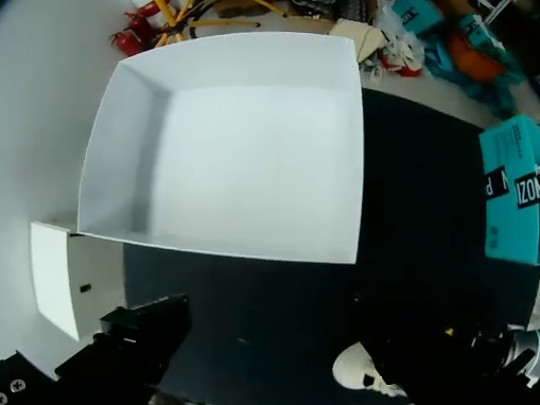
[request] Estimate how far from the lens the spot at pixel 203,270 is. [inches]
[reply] 14.1
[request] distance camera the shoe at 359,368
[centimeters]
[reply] 27.0
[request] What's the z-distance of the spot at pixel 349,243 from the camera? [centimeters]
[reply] 23.1
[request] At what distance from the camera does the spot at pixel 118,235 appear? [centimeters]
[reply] 27.0
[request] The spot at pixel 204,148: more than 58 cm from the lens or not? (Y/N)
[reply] N
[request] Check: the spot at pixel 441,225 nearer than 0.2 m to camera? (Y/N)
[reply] N
